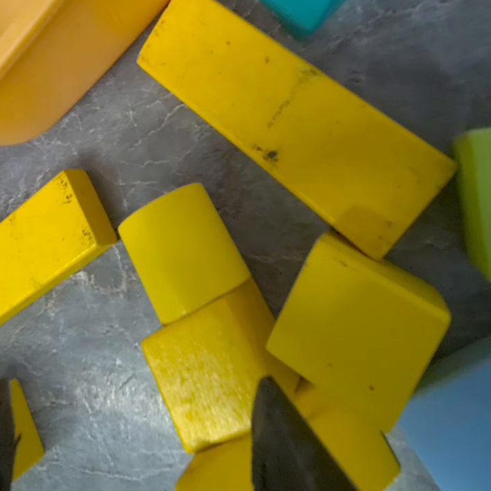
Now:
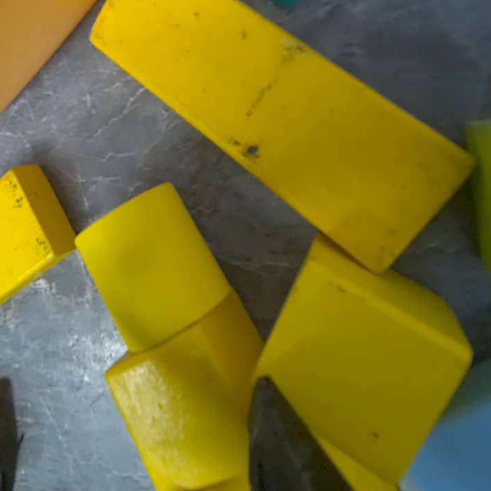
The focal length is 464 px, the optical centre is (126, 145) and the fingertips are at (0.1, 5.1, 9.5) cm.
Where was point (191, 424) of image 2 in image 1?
[215, 384]
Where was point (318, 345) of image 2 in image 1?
[324, 315]
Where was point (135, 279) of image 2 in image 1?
[169, 257]
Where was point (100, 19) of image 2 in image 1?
[147, 46]
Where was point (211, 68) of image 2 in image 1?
[239, 86]
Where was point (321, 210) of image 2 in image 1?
[328, 204]
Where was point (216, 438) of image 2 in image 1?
[235, 397]
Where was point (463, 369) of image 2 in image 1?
[443, 329]
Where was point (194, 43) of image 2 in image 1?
[225, 66]
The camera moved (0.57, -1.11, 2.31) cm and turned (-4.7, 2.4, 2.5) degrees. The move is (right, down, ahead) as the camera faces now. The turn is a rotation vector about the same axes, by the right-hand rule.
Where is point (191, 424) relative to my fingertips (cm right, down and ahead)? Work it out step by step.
In image 1: (215, 384)
Lens distortion: small
Without the rotation = (215, 384) rotated by (4.7, -2.4, -2.5) degrees = (201, 333)
Parallax in y = 333 − 424 = -91 px
Pixels from centre = 333 − 145 = 188 px
Depth = (focal length × move down − pixels from centre × move ahead) ÷ parallax = (464 × (-1.11) − 188 × 2.31) ÷ (-91) = (-515.04 − 434.28) ÷ (-91) = -949.32 ÷ (-91) = 10.4 cm
Right of the camera ≈ 1.5 cm
Down from the camera ≈ 5.8 cm
Offset = (right, down, depth) − fingertips = (1.5, 5.8, 10.4) − (0.1, 5.1, 9.5) = (1.4, 0.7, 0.9) cm
Between the fingers? maybe
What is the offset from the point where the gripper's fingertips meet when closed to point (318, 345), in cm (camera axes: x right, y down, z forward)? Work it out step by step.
In image 1: (324, 315)
Lens distortion: small
Without the rotation = (324, 315) rotated by (4.7, -2.4, -2.5) degrees = (303, 263)
Parallax in y = 263 − 345 = -82 px
Pixels from centre = 263 − 145 = 118 px
Depth = (focal length × move down − pixels from centre × move ahead) ÷ parallax = (464 × (-1.11) − 118 × 2.31) ÷ (-82) = (-515.04 − 272.58) ÷ (-82) = -787.62 ÷ (-82) = 9.6 cm
Right of the camera ≈ 4.0 cm
Down from the camera ≈ 3.9 cm
Offset = (right, down, depth) − fingertips = (4.0, 3.9, 9.6) − (0.1, 5.1, 9.5) = (3.9, -1.2, 0.1) cm
Between the fingers? maybe
